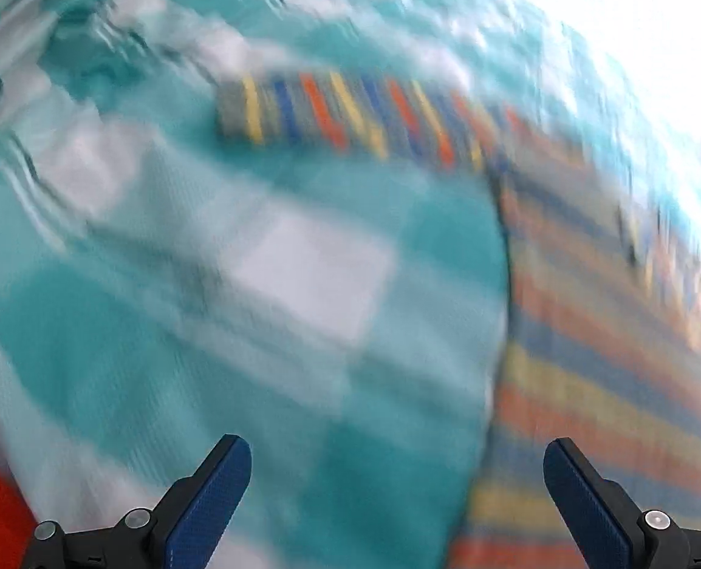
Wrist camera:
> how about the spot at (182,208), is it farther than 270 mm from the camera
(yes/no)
No
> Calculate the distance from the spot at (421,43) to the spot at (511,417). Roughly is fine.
They're about 441 mm apart.
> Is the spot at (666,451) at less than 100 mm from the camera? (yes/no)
No
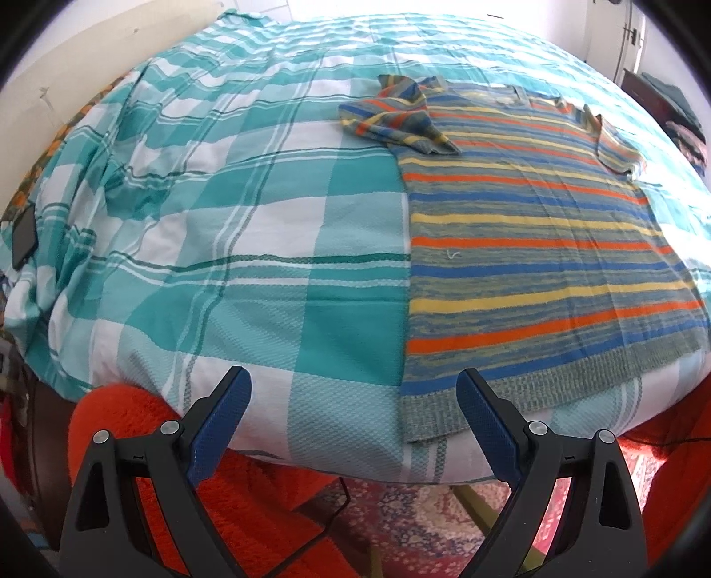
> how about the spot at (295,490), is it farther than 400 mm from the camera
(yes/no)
No
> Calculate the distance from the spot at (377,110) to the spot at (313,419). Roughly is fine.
They're about 370 mm apart.
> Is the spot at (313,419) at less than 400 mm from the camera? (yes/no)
Yes
